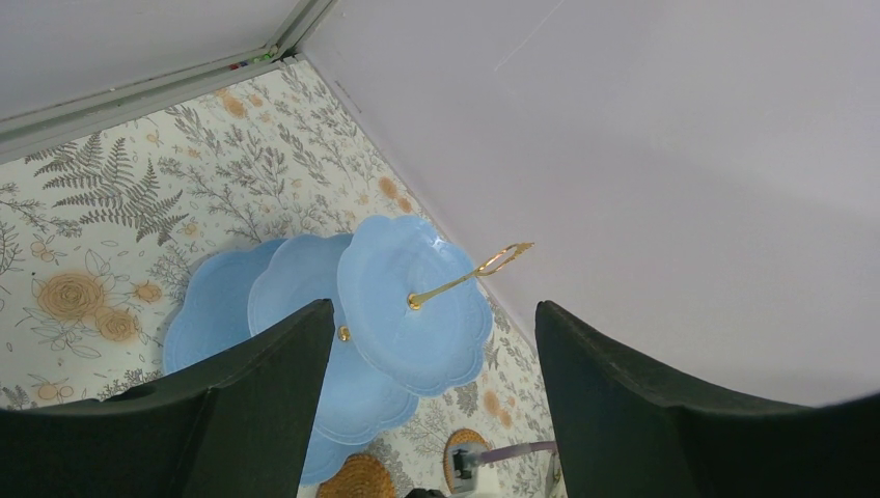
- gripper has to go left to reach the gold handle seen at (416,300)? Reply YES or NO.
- YES
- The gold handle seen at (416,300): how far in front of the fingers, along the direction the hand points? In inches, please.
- ~4.9 inches
